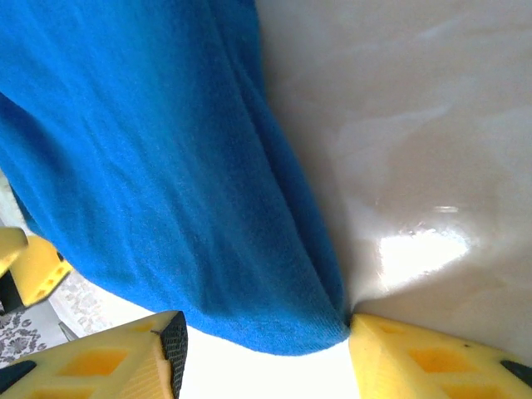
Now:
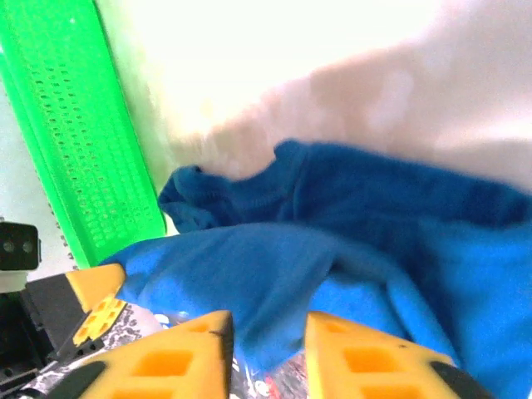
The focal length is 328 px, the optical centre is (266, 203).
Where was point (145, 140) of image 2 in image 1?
out of view
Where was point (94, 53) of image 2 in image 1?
out of view
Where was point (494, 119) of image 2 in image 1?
out of view
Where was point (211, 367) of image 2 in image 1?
on the gripper
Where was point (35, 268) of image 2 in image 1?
out of view
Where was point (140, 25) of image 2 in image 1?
out of view
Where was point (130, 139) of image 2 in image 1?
out of view
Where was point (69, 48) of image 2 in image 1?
out of view
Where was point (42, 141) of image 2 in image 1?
out of view
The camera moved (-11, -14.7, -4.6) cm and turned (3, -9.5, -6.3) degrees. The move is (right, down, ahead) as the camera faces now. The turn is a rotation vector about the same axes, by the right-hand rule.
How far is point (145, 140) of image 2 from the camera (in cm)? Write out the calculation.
Same point in image 1: out of view, so can't triangulate
Depth by eye: about 37.4 cm
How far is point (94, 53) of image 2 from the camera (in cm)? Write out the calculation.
Same point in image 1: out of view, so can't triangulate
Depth by eye: about 33.9 cm
